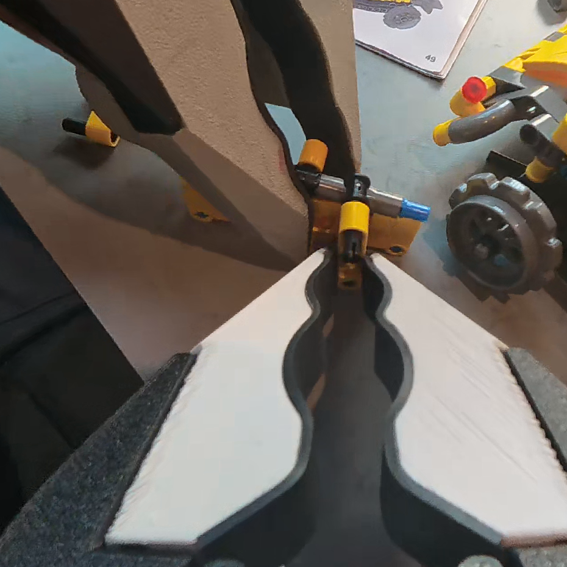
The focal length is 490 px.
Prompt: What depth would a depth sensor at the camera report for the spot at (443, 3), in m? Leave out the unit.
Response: 0.212

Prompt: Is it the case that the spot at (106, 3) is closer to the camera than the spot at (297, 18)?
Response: Yes.

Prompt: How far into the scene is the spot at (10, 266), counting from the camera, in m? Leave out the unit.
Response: 0.283

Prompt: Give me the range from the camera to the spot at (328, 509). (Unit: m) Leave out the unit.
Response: 0.132

